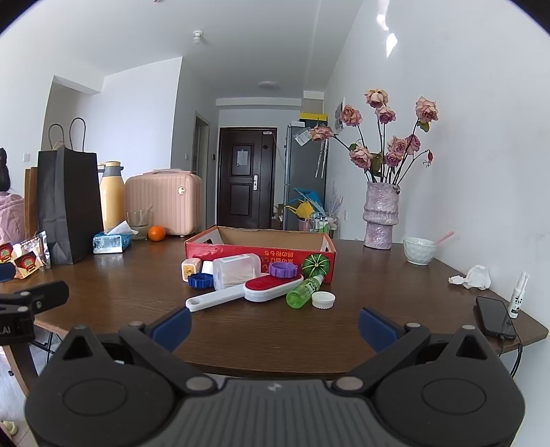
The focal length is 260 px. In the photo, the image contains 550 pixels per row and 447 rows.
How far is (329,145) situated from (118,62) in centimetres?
313.8

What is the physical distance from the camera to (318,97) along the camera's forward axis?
3.527 m

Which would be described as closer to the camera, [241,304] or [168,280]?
[241,304]

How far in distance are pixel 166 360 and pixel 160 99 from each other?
137.17 inches

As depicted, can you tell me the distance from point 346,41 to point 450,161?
84.77 inches

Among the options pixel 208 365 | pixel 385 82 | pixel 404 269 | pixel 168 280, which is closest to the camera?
pixel 208 365

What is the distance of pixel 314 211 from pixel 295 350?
2606 millimetres

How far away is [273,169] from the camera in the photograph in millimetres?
4927

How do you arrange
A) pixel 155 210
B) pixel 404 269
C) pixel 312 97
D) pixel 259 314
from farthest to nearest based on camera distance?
1. pixel 312 97
2. pixel 155 210
3. pixel 404 269
4. pixel 259 314

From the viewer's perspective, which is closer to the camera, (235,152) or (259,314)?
(259,314)

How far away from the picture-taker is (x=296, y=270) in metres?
0.471

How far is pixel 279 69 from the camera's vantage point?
9.774 feet

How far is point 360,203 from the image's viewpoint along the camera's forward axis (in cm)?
178.5

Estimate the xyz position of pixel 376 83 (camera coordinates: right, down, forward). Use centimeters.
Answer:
(63.7, -104.4, 127.5)

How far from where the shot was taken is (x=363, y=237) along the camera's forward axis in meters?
1.698

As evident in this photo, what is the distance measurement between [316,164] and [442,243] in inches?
107.53

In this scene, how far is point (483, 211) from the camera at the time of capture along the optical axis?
0.522m

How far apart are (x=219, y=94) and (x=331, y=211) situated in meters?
3.224

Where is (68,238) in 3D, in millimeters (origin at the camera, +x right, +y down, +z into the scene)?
(-542, -26, 505)

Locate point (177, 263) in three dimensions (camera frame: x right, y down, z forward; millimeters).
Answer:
(-242, 38, 595)

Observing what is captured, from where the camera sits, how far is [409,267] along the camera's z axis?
0.653 m

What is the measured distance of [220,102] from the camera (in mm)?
4301

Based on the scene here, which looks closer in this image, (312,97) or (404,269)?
(404,269)
